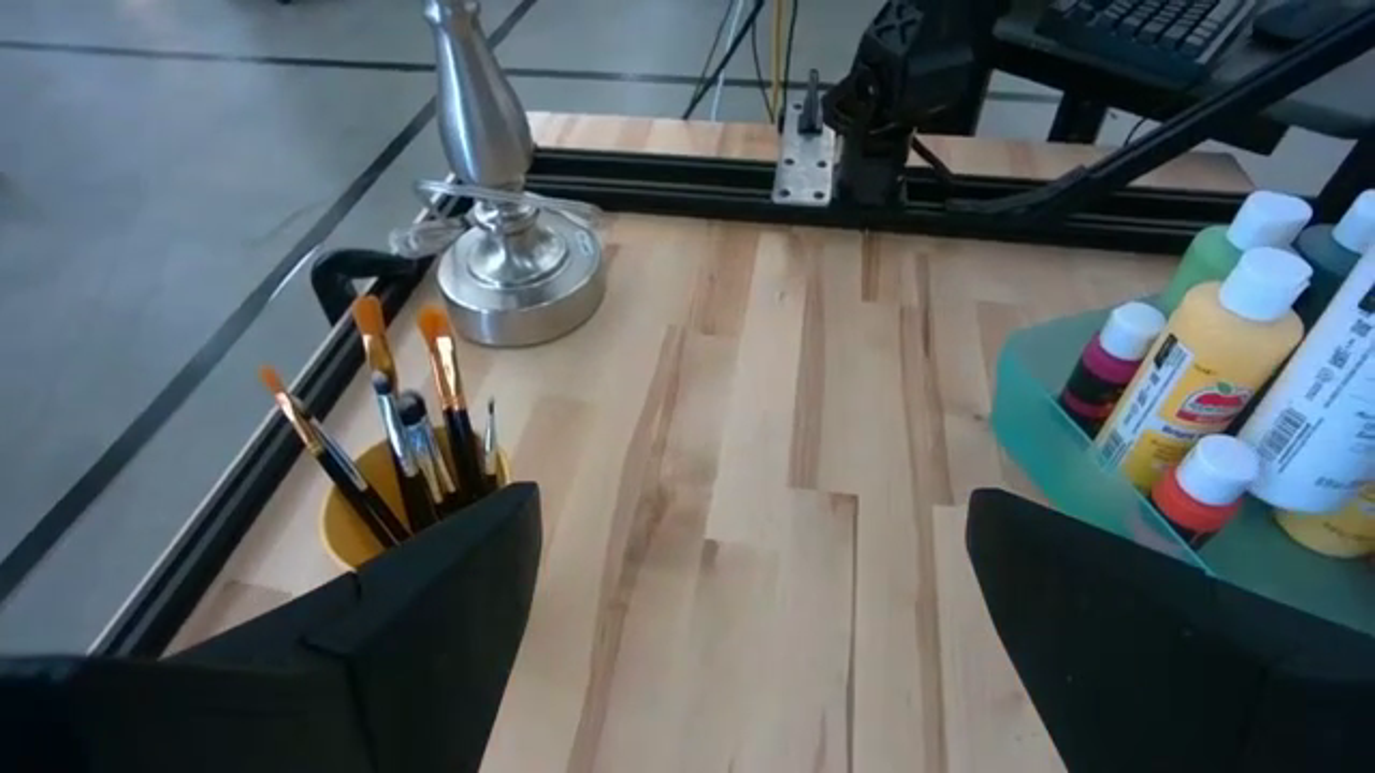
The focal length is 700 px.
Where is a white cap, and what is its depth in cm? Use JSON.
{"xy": [1262, 288], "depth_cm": 30.7}
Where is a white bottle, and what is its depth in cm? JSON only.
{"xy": [1311, 428], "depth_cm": 32.3}
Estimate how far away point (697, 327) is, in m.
0.53
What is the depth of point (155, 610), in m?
0.36
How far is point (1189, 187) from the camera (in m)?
0.63
